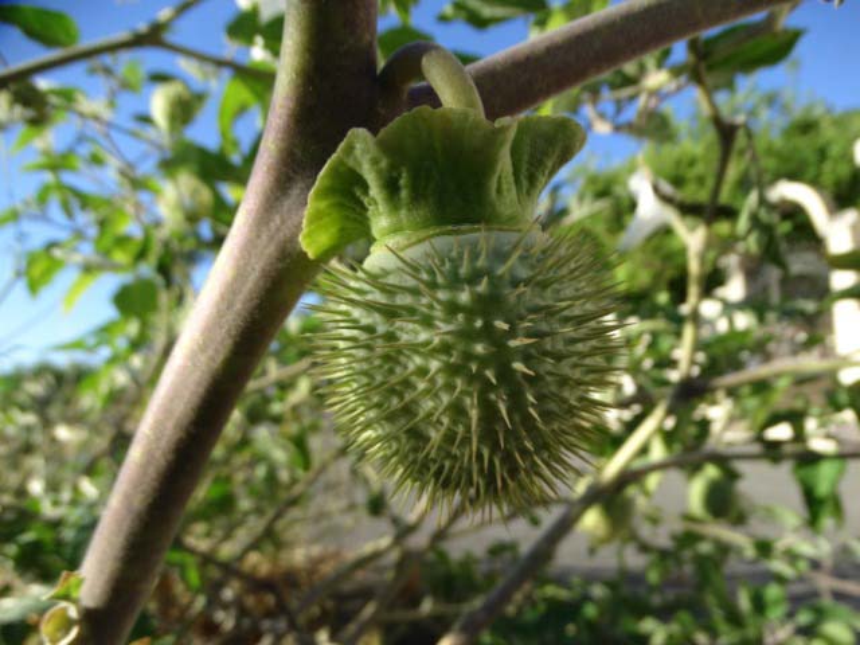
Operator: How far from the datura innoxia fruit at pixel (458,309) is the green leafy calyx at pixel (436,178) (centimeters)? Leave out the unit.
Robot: 1.8
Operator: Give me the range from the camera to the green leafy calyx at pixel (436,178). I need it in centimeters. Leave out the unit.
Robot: 13.0
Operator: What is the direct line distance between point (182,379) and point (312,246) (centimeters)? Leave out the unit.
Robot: 2.3
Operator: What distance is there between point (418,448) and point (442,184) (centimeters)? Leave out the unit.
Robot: 3.6
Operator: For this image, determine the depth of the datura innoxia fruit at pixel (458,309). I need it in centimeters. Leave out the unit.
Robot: 13.4
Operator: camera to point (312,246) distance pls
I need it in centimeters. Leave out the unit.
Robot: 11.9
